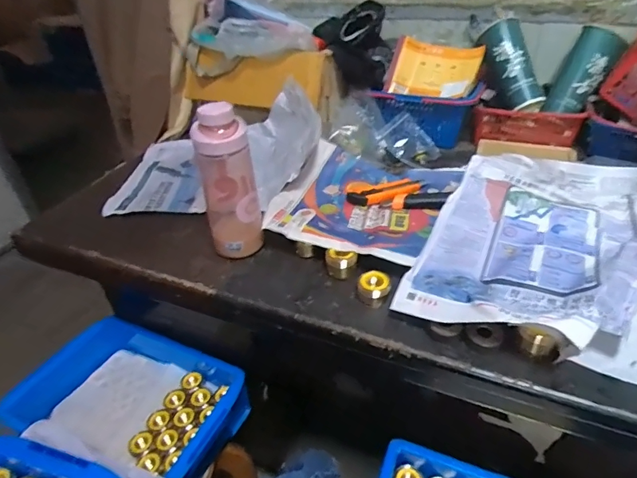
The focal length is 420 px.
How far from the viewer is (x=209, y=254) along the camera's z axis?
0.677m

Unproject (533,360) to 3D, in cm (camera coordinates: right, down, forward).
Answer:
(23.7, 13.4, 46.3)

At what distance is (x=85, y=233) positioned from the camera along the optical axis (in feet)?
2.345

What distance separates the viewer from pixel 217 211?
0.622 m

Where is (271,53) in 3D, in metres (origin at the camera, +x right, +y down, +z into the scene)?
(-0.089, -0.346, 0.780)

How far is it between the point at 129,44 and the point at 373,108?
0.622 metres

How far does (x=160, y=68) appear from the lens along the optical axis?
105.6 centimetres

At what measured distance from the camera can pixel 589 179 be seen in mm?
656

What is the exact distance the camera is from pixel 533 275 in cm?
50.4

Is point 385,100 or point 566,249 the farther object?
point 385,100

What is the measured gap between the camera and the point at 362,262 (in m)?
0.556

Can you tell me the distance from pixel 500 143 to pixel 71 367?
927 millimetres

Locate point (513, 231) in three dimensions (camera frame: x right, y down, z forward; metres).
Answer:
(0.270, -0.010, 0.581)

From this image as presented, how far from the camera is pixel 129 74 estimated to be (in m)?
1.027

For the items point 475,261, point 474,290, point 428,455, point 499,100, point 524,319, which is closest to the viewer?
point 524,319

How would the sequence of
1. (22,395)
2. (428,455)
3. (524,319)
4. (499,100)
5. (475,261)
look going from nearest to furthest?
1. (524,319)
2. (475,261)
3. (428,455)
4. (22,395)
5. (499,100)

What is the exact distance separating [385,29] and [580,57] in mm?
385

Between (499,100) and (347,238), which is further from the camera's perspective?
(499,100)

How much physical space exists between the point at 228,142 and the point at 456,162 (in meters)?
0.484

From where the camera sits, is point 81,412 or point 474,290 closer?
point 474,290

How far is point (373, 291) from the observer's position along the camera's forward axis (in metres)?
0.523

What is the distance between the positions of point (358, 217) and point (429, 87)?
0.373 meters

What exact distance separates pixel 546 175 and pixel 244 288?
1.639ft
